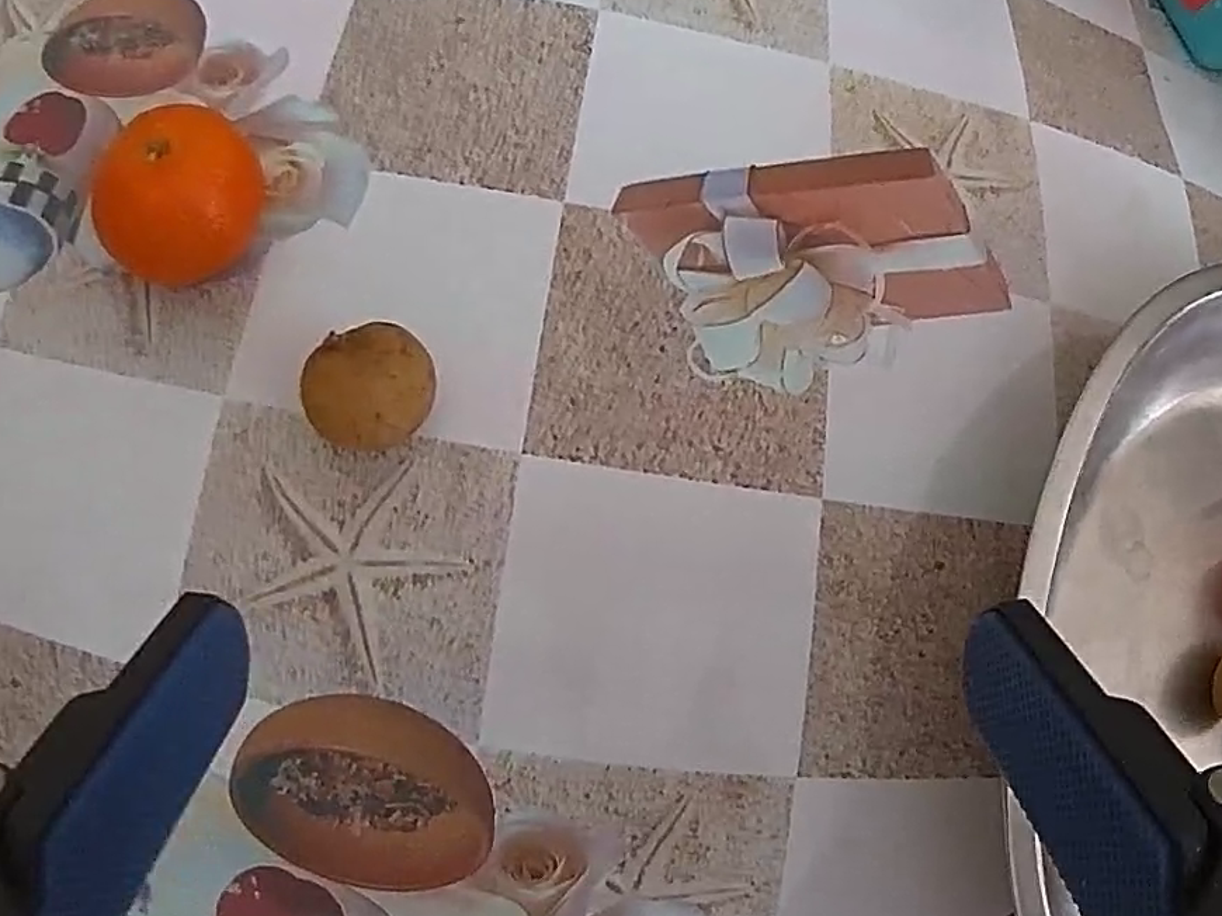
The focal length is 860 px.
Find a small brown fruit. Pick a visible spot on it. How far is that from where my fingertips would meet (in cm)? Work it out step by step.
Where the fingertips would meet: at (595, 572), depth ~ 13.1 cm
Small brown fruit: at (368, 381), depth ~ 15.8 cm
Ahead = object depth - fingertip depth = 15.8 - 13.1 = 2.7 cm
Right of the fingertips ~ -4.3 cm
Down from the fingertips ~ -2.8 cm
Straight-line distance = sqrt(ahead**2 + right**2 + down**2) = sqrt(2.7**2 + (-4.3)**2 + (-2.8)**2) = 5.8 cm
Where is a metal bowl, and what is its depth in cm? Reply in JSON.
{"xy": [1203, 420], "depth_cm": 20.3}
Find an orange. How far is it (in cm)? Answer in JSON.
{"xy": [180, 179], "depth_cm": 15.8}
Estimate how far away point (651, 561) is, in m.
0.17
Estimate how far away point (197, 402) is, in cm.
17.3
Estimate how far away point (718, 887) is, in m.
0.15
